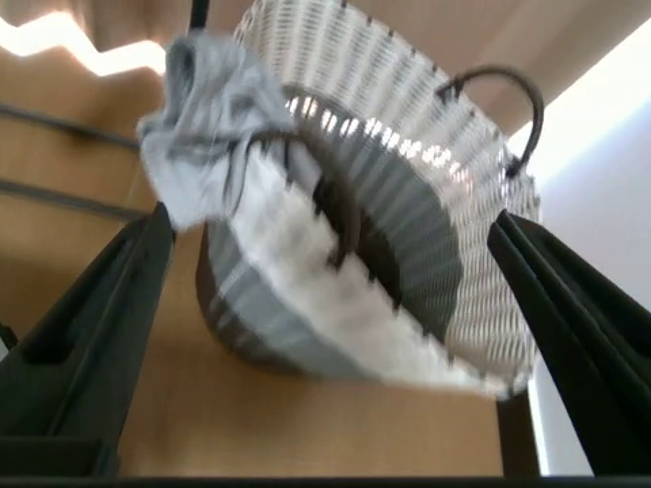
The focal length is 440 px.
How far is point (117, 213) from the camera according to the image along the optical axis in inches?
28.06

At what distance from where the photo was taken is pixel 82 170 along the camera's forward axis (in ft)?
2.325

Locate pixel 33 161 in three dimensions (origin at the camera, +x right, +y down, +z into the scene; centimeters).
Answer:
(-48.0, -13.5, 68.3)

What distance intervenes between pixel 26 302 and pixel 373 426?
59.9cm

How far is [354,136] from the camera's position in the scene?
2.015ft

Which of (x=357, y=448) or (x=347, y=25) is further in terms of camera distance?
(x=357, y=448)

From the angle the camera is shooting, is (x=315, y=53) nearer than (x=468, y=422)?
Yes

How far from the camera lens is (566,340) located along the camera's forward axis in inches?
4.53

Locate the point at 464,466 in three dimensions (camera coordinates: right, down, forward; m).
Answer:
(0.254, 0.409, 0.805)

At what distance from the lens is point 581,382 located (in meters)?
0.111

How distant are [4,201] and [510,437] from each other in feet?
3.213

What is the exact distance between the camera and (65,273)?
65.8cm

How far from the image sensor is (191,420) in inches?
26.15

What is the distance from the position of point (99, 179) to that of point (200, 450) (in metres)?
0.472

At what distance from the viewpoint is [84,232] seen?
68.3 centimetres

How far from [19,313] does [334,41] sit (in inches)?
23.29

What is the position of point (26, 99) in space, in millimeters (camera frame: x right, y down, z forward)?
(-512, -248, 710)

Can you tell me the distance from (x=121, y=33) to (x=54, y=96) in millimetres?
184

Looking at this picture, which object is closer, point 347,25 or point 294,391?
point 347,25

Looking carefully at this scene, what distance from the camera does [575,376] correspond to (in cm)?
11.2

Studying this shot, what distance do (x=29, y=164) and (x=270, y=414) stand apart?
570 millimetres
